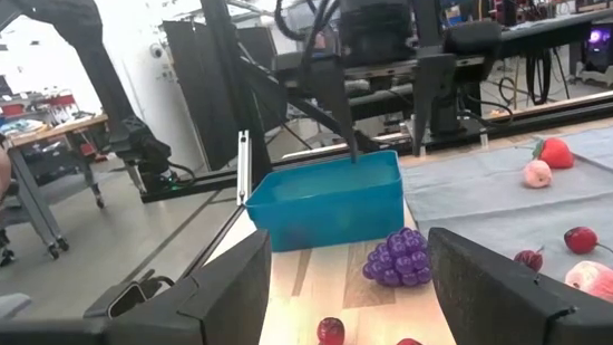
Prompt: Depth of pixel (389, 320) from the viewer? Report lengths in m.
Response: About 0.284m

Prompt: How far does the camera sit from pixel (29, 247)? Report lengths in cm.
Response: About 333.6cm

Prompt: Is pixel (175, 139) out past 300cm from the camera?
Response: Yes

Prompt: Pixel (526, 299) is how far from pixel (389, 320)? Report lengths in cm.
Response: About 24.3cm

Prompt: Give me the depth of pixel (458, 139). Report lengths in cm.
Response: About 63.3cm

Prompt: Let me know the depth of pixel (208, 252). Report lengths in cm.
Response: About 48.5cm

